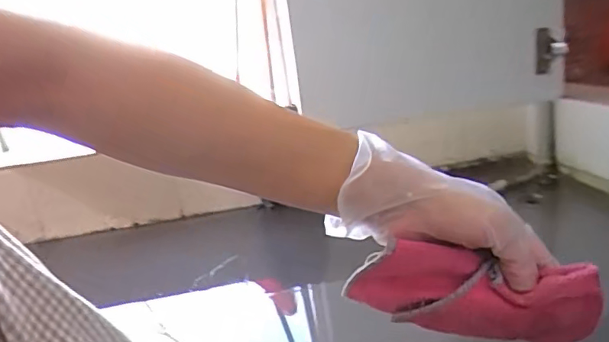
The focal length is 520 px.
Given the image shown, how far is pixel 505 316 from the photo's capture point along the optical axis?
31.6 cm

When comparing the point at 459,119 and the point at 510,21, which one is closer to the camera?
the point at 510,21

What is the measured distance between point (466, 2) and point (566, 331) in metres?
0.732

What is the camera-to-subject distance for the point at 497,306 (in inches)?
12.40

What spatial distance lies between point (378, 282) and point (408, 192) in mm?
69

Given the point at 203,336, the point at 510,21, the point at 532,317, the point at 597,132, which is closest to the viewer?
the point at 532,317

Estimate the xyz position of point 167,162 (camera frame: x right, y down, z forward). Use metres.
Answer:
(-0.080, -0.005, 0.307)

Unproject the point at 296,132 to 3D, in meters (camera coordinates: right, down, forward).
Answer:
(-0.005, -0.023, 0.313)

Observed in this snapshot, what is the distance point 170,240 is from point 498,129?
95.3 cm

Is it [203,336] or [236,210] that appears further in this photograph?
[203,336]

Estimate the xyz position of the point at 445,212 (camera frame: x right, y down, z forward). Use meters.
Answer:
(0.087, 0.026, 0.314)

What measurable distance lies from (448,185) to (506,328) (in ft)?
0.327

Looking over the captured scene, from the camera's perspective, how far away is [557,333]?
0.311 m

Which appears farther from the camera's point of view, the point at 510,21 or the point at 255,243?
the point at 255,243

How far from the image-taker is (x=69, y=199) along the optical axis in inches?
57.95

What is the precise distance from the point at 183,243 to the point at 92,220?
26.5 cm

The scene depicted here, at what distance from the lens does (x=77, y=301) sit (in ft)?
1.171

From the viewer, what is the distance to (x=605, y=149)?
1.196 metres

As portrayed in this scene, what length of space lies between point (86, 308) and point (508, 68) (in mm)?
1057

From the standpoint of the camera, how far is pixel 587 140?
1215 mm

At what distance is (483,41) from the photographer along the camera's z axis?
106.5 centimetres

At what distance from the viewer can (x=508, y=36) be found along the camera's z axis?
1.030 meters

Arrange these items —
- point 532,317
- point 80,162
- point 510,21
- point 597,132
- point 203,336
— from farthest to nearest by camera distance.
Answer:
1. point 203,336
2. point 80,162
3. point 597,132
4. point 510,21
5. point 532,317
